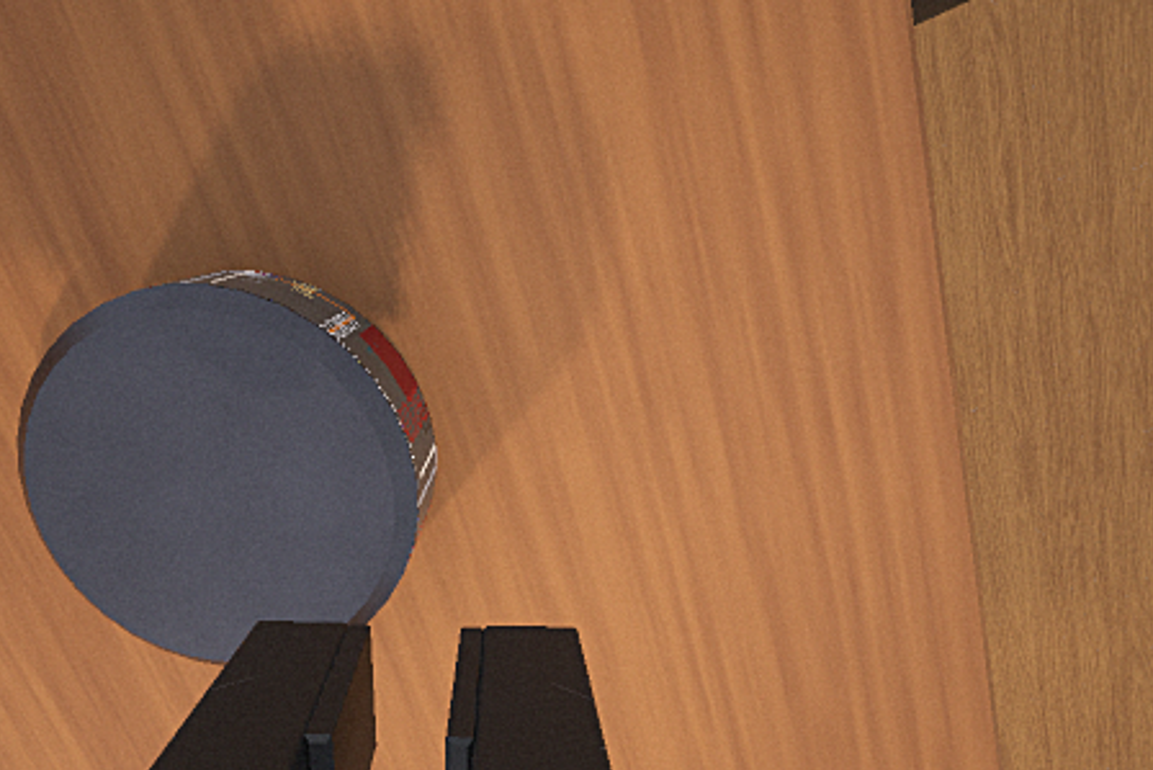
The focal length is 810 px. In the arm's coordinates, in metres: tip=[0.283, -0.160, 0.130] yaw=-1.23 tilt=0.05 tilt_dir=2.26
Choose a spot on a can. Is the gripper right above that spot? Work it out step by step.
Can: at (227, 459)
Spot straight below the gripper: (496, 415)
Gap right in the picture: about -0.051 m
Gap up in the picture: about -0.001 m
Picture right, in the arm's axes = (cos(yaw), sin(yaw)) = (cos(-1.23), sin(-1.23)) = (0.334, -0.942)
Picture up, in the arm's axes = (-sin(yaw), cos(yaw)) = (0.942, 0.334)
Move = gap right * picture right + gap up * picture up = -0.051 * (0.334, -0.942) + (-0.001) * (0.942, 0.334) = (-0.018, 0.048) m
Goal = tip + move = (0.283, -0.160) + (-0.018, 0.048) = (0.265, -0.112) m
Length of the move = sqrt((-0.018)^2 + 0.048^2) = 0.051 m
Lined up (within 0.02 m)? 0.051 >= 0.02, so no
